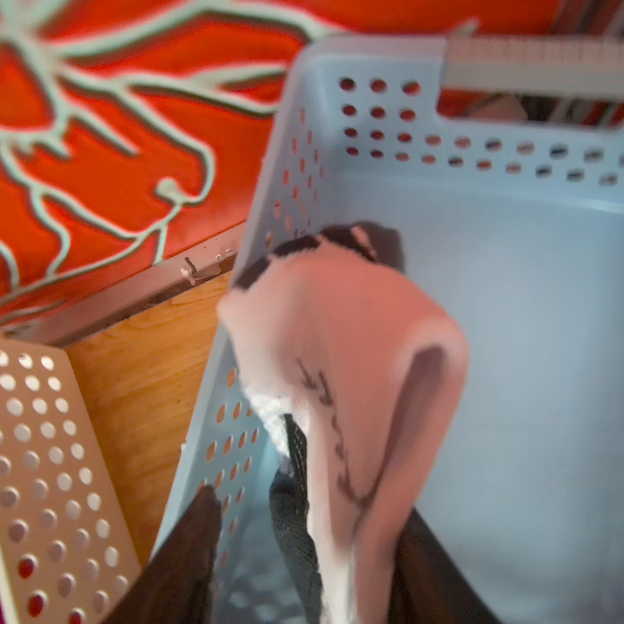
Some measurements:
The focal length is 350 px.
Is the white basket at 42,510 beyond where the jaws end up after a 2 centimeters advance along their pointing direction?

Yes

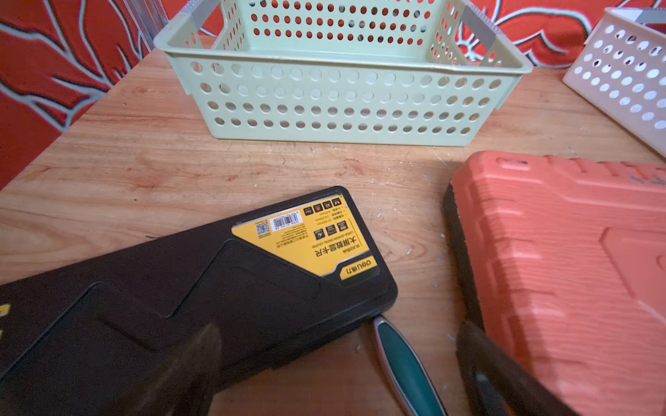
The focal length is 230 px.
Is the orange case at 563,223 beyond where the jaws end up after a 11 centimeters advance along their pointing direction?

No

